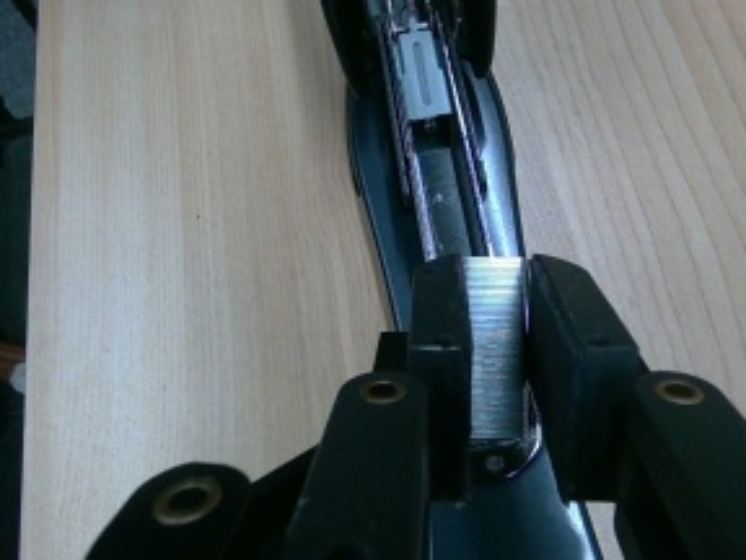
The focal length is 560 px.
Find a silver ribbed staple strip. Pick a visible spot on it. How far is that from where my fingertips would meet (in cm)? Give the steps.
Where the fingertips would meet: pixel (491, 309), depth ≈ 11.2 cm
Silver ribbed staple strip: pixel (490, 273), depth ≈ 11.0 cm
Forward = object depth − fingertip depth = 11.0 − 11.2 = -0.2 cm
Right of the fingertips ≈ 0.0 cm
Down from the fingertips ≈ -0.7 cm
Straight-line distance = √(forward² + right² + down²) = √((-0.2)² + 0.0² + (-0.7)²) = 0.7 cm
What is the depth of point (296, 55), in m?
0.209
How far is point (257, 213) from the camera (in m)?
0.189
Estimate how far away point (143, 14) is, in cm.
21.7
